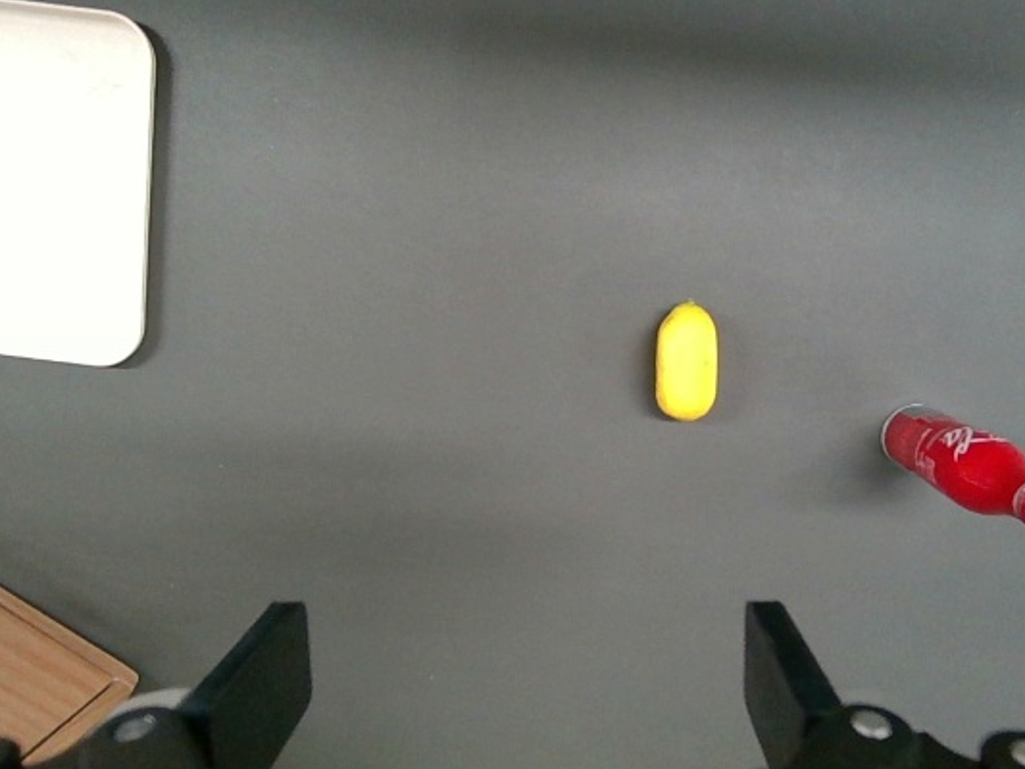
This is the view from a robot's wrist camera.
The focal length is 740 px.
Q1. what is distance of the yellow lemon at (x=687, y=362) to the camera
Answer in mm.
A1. It's about 531 mm away.

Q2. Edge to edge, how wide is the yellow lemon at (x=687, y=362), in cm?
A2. About 4.5 cm, judging by the image.

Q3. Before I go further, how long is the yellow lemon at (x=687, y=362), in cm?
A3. close to 8.9 cm

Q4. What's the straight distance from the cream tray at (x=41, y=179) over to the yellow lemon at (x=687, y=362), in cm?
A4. That's roughly 51.0 cm.

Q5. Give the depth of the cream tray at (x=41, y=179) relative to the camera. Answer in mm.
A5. Looks like 563 mm.

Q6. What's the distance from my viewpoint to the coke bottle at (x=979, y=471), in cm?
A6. Roughly 45.8 cm.

